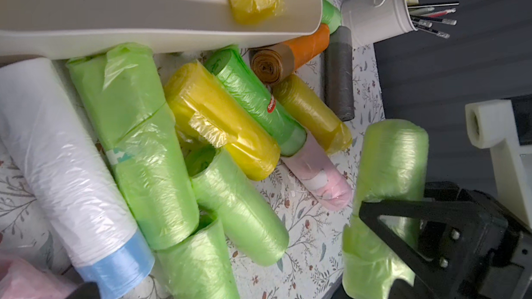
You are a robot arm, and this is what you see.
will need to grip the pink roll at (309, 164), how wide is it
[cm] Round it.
5
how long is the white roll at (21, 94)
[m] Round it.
0.14
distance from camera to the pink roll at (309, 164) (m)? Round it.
0.36
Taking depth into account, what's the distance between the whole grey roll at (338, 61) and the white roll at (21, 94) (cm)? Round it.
43
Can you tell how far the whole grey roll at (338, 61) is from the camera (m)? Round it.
0.47
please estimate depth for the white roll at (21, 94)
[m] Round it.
0.16
